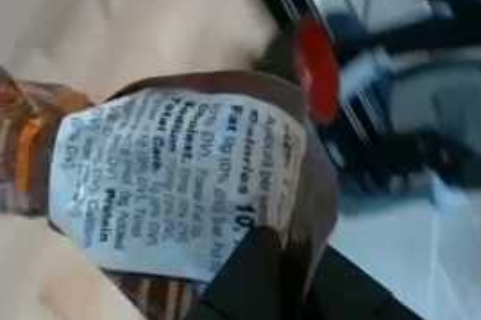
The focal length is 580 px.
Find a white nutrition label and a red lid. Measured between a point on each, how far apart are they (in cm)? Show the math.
White nutrition label: pixel (176, 161), depth ≈ 12.2 cm
Red lid: pixel (315, 61), depth ≈ 65.0 cm
Offset across the image ≈ 15.3 cm
Depth offset = 65.0 − 12.2 = 52.8 cm
Straight-line distance = √(offset across the image² + depth offset²) = √(15.3² + 52.8²) = 55.0 cm
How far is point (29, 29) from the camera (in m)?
0.388
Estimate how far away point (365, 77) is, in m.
0.700
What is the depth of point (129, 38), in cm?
47.1
